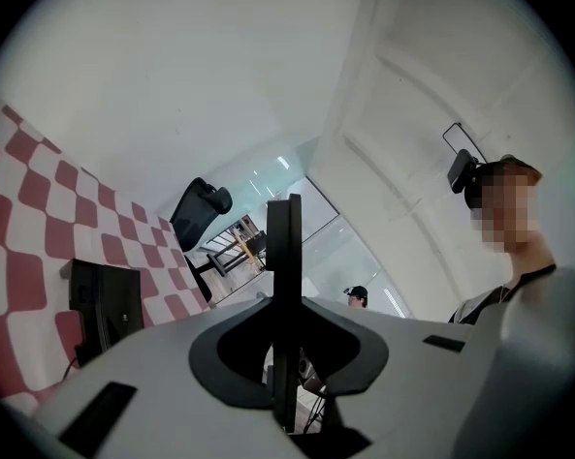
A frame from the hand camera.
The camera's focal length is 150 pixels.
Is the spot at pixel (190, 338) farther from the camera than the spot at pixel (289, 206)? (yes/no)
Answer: No
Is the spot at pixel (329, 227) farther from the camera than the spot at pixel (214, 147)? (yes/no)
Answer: Yes
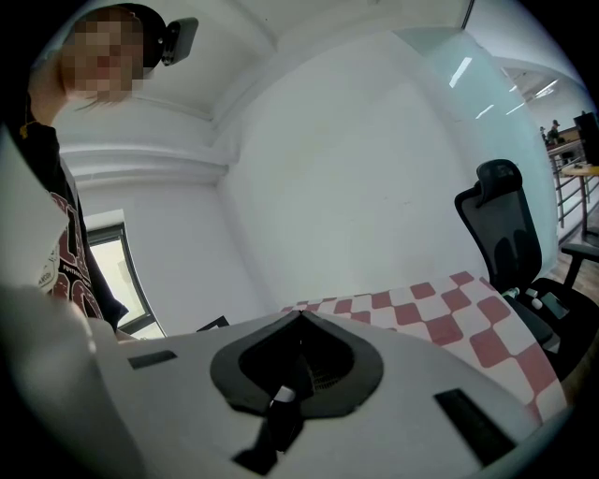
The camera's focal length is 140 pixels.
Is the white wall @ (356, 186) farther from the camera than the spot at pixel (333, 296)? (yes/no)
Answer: No
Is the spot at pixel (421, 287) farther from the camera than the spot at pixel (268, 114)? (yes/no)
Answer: No
